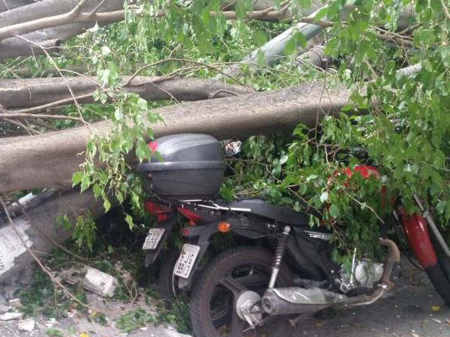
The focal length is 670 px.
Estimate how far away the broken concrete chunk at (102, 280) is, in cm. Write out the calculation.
Endpoints: (84, 275), (116, 289)
Physical size ≈ 24.1 cm
Apparent size = sqrt((116 - 84)^2 + (289 - 275)^2) = 35 px
Distance from the camera = focal length * physical size / apparent size = 670 * 24.1 / 35 = 461.3 cm
